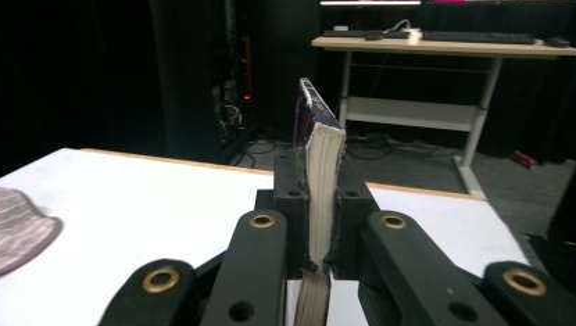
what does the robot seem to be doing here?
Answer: gripping a book upright
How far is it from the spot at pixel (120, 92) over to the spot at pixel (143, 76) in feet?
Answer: 0.6 feet
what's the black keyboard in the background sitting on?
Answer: the wooden-topped desk
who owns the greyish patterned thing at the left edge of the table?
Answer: can't tell who owns it from the photo.
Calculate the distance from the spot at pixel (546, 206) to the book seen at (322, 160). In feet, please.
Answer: 6.1 feet
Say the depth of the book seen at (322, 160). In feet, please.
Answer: 0.3 feet
